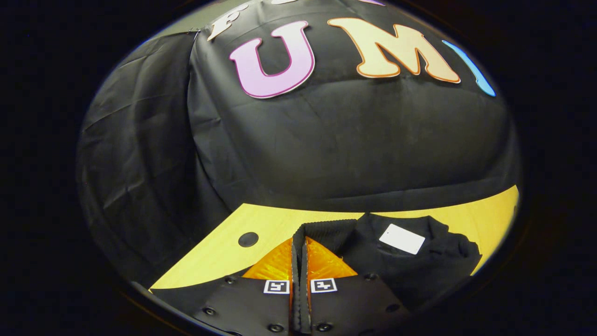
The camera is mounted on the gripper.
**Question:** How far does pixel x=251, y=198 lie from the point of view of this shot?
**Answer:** 727 millimeters

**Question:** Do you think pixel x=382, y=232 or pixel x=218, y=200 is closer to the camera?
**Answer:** pixel x=382, y=232

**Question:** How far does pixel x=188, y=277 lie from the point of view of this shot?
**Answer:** 219 millimeters

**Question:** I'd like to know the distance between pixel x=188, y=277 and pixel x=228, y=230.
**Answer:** 195 millimeters

